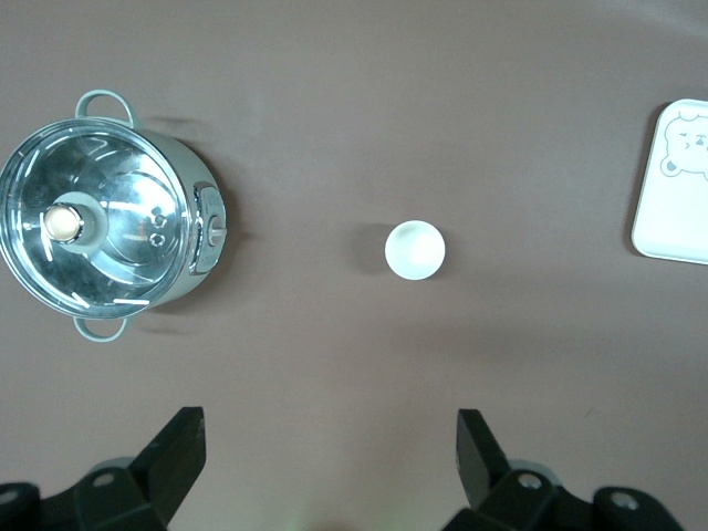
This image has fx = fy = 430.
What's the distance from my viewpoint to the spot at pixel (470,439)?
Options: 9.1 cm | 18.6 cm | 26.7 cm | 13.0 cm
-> 13.0 cm
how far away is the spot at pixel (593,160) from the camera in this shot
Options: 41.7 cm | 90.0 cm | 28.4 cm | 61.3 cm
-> 61.3 cm
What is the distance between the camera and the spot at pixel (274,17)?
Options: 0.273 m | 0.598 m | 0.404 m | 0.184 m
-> 0.598 m
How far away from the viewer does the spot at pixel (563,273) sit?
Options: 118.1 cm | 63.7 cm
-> 63.7 cm
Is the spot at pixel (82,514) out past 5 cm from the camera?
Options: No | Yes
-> Yes
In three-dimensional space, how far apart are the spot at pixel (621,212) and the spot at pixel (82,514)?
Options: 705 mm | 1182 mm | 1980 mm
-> 705 mm
